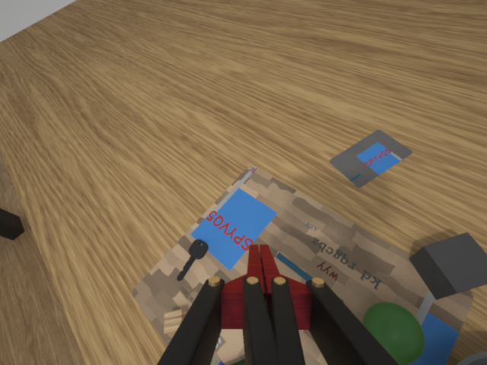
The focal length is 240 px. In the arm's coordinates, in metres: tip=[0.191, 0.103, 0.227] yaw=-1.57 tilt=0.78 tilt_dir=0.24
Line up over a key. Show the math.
Key: pixel (195, 254)
Where the gripper would land if it went straight down: (280, 295)
Offset right in the image ≈ -0.097 m
Offset up in the image ≈ 0.046 m
Image right, in the arm's axes = (cos(yaw), sin(yaw)) = (cos(-1.57), sin(-1.57)) = (0.001, -1.000)
Image up, in the arm's axes = (-sin(yaw), cos(yaw)) = (1.000, 0.001)
Move = offset right × image right + offset up × image up = -0.097 × (0.001, -1.000) + 0.046 × (1.000, 0.001) = (0.046, 0.097) m
Target = tip + move = (0.191, 0.103) + (0.046, 0.097) = (0.237, 0.200) m
Length of the move = √(0.046² + 0.097²) = 0.107 m
Already lined up (within 0.02 m)? 0.107 ≥ 0.02, so no
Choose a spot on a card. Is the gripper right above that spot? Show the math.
Card: pixel (370, 157)
Where the gripper would land if it went straight down: (280, 295)
Offset right in the image ≈ 0.127 m
Offset up in the image ≈ 0.158 m
Image right, in the arm's axes = (cos(yaw), sin(yaw)) = (cos(-1.57), sin(-1.57)) = (0.001, -1.000)
Image up, in the arm's axes = (-sin(yaw), cos(yaw)) = (1.000, 0.001)
Move = offset right × image right + offset up × image up = 0.127 × (0.001, -1.000) + 0.158 × (1.000, 0.001) = (0.158, -0.127) m
Target = tip + move = (0.191, 0.103) + (0.158, -0.127) = (0.349, -0.024) m
Length of the move = √(0.158² + (-0.127)²) = 0.203 m
Lined up (within 0.02 m)? 0.203 ≥ 0.02, so no
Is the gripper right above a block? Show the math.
Block: pixel (173, 320)
Where the gripper would land if it went straight down: (280, 295)
Offset right in the image ≈ -0.104 m
Offset up in the image ≈ -0.023 m
Image right, in the arm's axes = (cos(yaw), sin(yaw)) = (cos(-1.57), sin(-1.57)) = (0.001, -1.000)
Image up, in the arm's axes = (-sin(yaw), cos(yaw)) = (1.000, 0.001)
Move = offset right × image right + offset up × image up = -0.104 × (0.001, -1.000) + (-0.023) × (1.000, 0.001) = (-0.023, 0.104) m
Target = tip + move = (0.191, 0.103) + (-0.023, 0.104) = (0.168, 0.207) m
Length of the move = √((-0.023)² + 0.104²) = 0.107 m
Lined up (within 0.02 m)? 0.107 ≥ 0.02, so no
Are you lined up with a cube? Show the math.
Cube: pixel (451, 265)
Where the gripper would land if it went straight down: (280, 295)
Offset right in the image ≈ 0.142 m
Offset up in the image ≈ 0.012 m
Image right, in the arm's axes = (cos(yaw), sin(yaw)) = (cos(-1.57), sin(-1.57)) = (0.001, -1.000)
Image up, in the arm's axes = (-sin(yaw), cos(yaw)) = (1.000, 0.001)
Move = offset right × image right + offset up × image up = 0.142 × (0.001, -1.000) + 0.012 × (1.000, 0.001) = (0.012, -0.142) m
Target = tip + move = (0.191, 0.103) + (0.012, -0.142) = (0.203, -0.039) m
Length of the move = √(0.012² + (-0.142)²) = 0.143 m
Lined up (within 0.02 m)? 0.143 ≥ 0.02, so no
